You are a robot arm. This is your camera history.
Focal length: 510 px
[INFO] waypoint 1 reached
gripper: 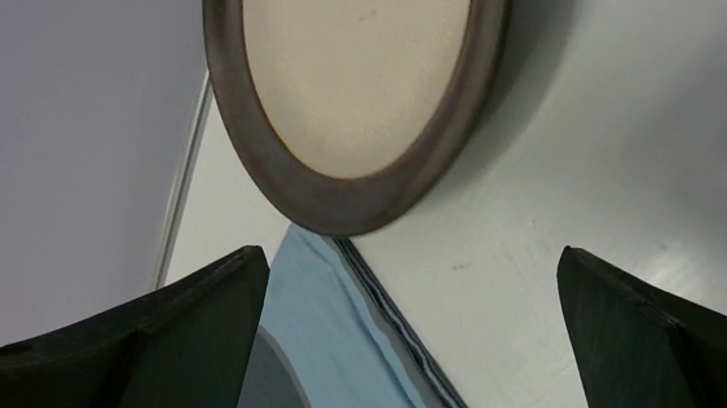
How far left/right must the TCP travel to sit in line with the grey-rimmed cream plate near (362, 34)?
2.5 centimeters to the left
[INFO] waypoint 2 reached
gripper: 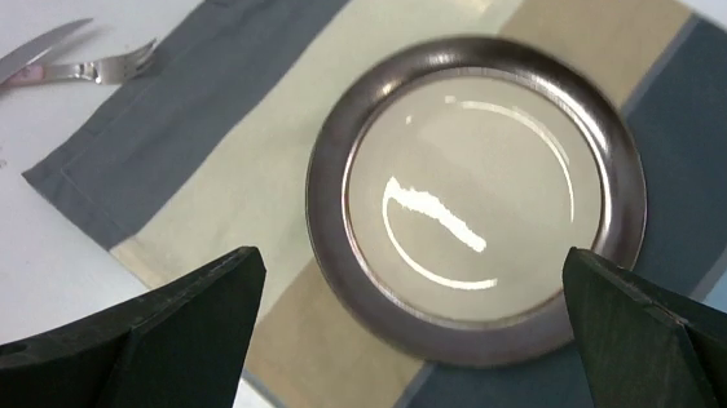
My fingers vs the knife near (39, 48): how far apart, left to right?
30.1 centimeters to the left
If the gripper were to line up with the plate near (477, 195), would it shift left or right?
right
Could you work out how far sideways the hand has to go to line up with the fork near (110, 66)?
23.9 centimeters to the left
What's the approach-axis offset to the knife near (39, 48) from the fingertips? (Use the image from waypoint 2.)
roughly 26.7 centimeters
